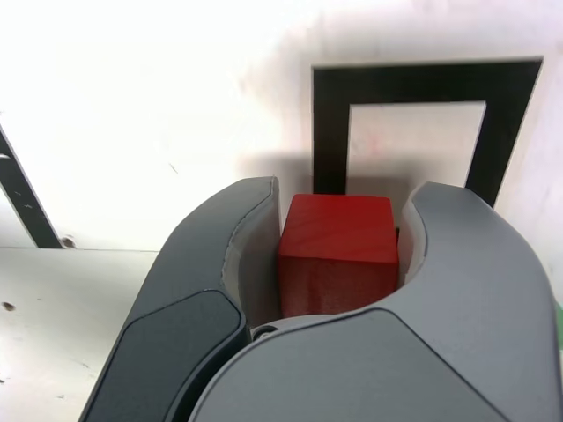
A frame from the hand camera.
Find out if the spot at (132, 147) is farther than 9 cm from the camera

yes

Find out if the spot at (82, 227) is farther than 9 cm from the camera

yes

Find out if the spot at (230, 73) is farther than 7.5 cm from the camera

yes

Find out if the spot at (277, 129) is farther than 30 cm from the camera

no

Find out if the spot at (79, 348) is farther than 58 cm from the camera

no

